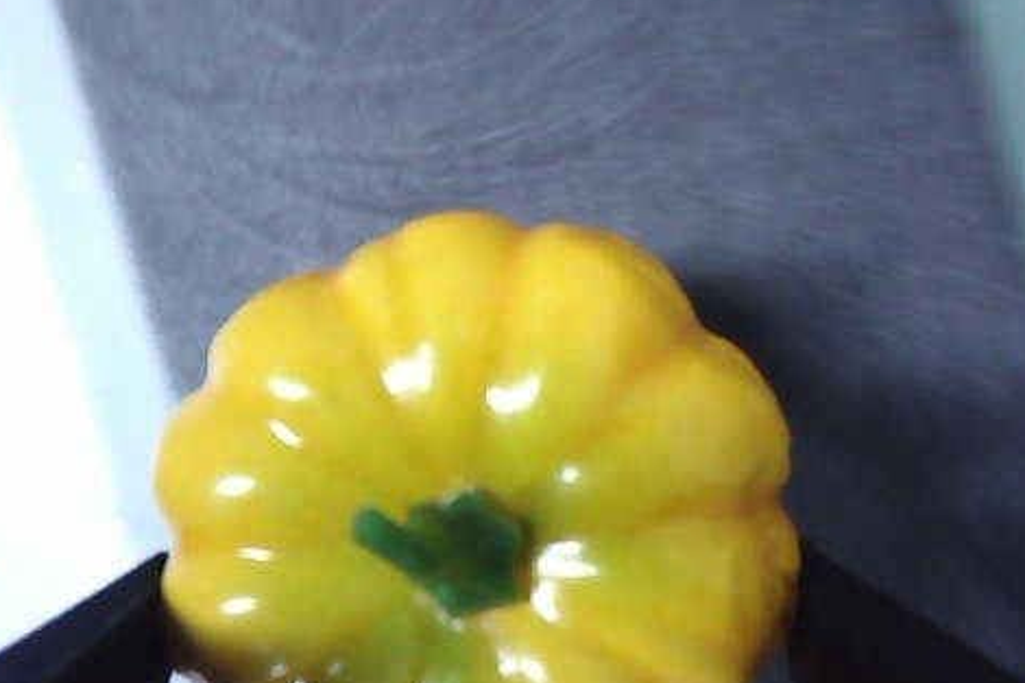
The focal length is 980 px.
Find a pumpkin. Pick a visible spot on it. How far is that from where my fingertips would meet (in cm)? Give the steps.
Where the fingertips would meet: at (485, 582), depth ≈ 12.3 cm
Pumpkin: at (472, 533), depth ≈ 9.1 cm
Ahead = object depth - fingertip depth = 9.1 - 12.3 = -3.2 cm
Right of the fingertips ≈ -0.1 cm
Down from the fingertips ≈ -1.2 cm
Distance = √(ahead² + right² + down²) = √((-3.2)² + (-0.1)² + (-1.2)²) = 3.4 cm
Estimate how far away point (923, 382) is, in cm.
17.1
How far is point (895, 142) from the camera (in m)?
0.17
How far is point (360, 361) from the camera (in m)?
0.10
